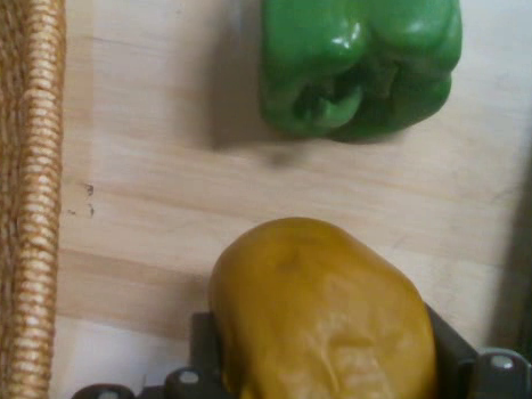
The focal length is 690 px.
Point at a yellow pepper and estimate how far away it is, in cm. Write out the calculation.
Position in the image: (326, 331)
Opposite edges: (221, 338), (432, 330)
Span in the image = sqrt((432 - 221)**2 + (338 - 330)**2) = 211 px
True span ~ 4.8 cm
Depth = focal length * true span / span in the image = 690 * 4.8 / 211 = 15.7 cm
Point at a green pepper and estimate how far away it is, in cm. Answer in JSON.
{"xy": [357, 39], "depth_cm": 20.5}
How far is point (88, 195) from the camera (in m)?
0.256
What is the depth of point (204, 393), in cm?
12.9
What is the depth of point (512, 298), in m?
0.243
